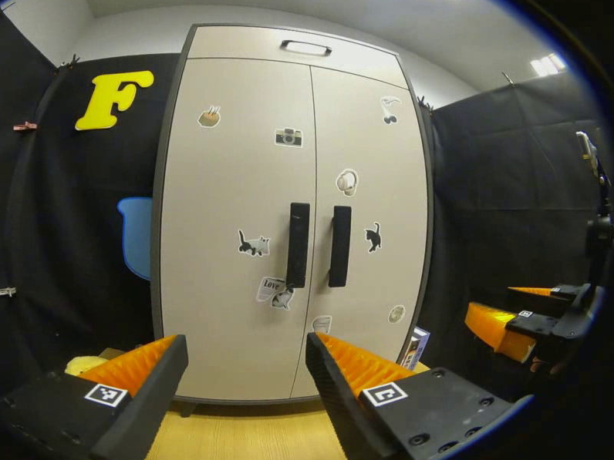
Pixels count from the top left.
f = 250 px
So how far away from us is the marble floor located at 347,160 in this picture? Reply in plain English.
I can't tell, because I don't see any marble floor.
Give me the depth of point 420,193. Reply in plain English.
Close to 18.9 inches.
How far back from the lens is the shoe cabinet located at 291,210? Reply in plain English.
Estimated at 14.6 inches.
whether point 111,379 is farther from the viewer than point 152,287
no
